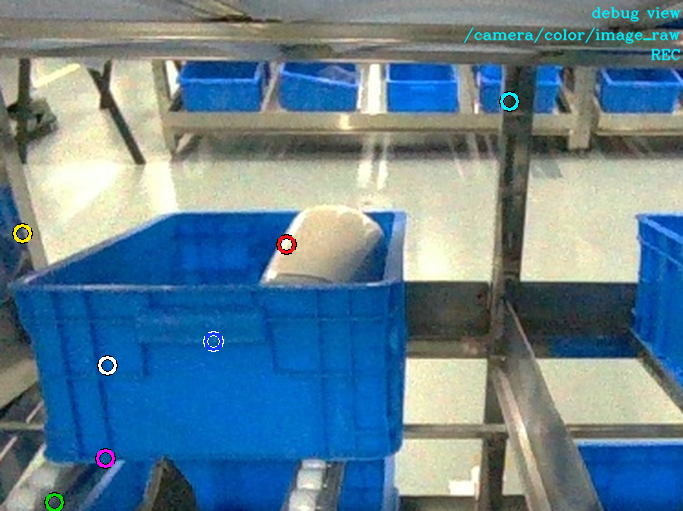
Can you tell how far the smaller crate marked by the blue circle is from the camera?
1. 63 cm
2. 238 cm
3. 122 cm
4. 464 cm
1

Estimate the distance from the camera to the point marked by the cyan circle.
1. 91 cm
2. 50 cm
1

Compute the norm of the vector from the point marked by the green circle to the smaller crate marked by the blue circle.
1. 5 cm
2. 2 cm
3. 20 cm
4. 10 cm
3

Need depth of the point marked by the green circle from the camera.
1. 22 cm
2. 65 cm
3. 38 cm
2

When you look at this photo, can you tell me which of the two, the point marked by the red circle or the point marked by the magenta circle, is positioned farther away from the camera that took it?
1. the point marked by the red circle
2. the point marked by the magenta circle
1

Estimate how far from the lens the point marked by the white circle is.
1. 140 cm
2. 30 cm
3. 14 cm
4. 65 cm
4

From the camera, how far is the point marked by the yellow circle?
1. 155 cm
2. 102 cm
2

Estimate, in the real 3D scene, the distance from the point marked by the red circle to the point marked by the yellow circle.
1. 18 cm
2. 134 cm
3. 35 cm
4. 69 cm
3

